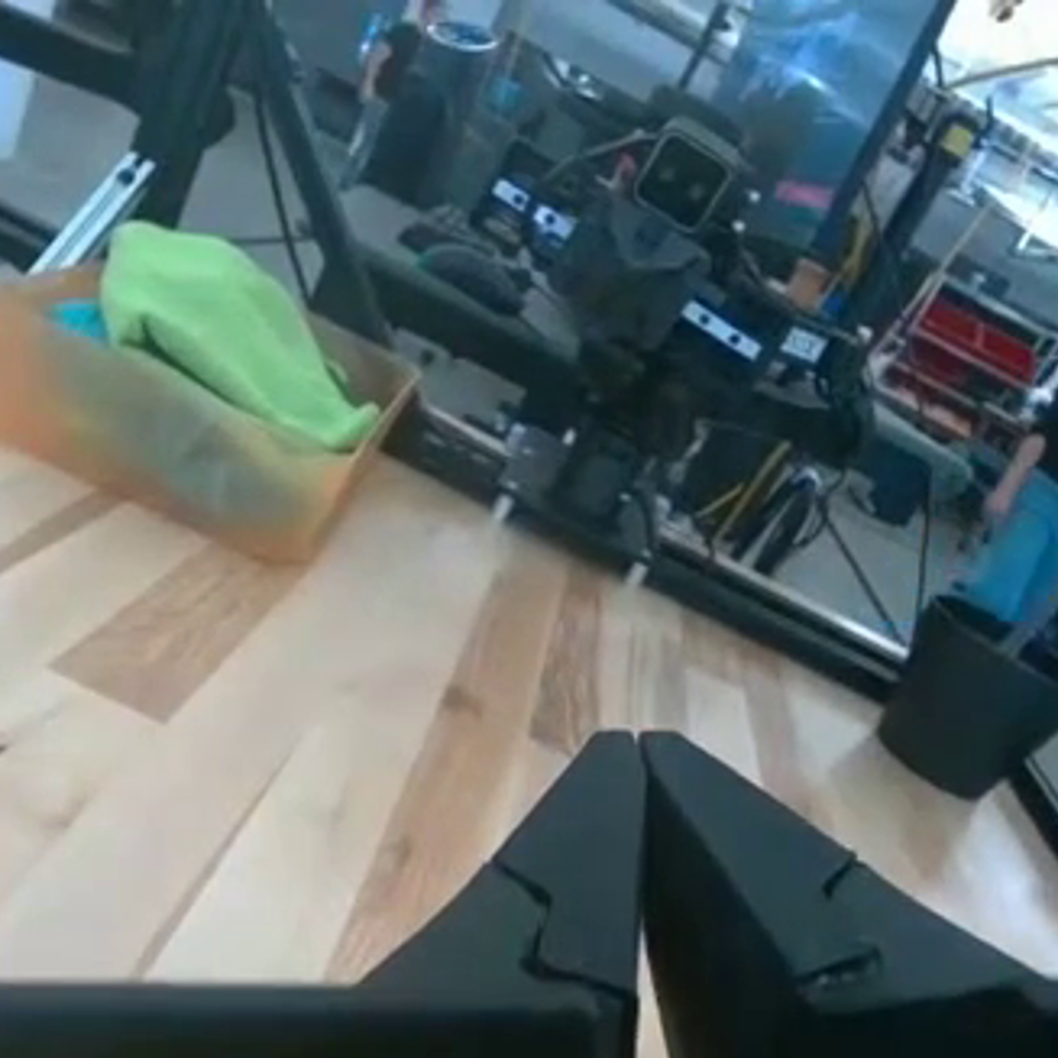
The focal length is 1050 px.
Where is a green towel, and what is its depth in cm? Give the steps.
Pixel: (195, 305)
Opposite edges: (107, 258), (341, 384)
Apparent span = √((341 − 107)² + (384 − 258)²) = 266 px
Physical span ≈ 14.8 cm
Distance = focal length × physical span ÷ apparent span = 1050 × 14.8 ÷ 266 = 58.4 cm
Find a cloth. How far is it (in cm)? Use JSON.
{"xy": [1043, 538], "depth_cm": 66.5}
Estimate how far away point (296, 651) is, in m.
0.46
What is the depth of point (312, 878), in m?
0.34
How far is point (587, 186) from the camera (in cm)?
58.2
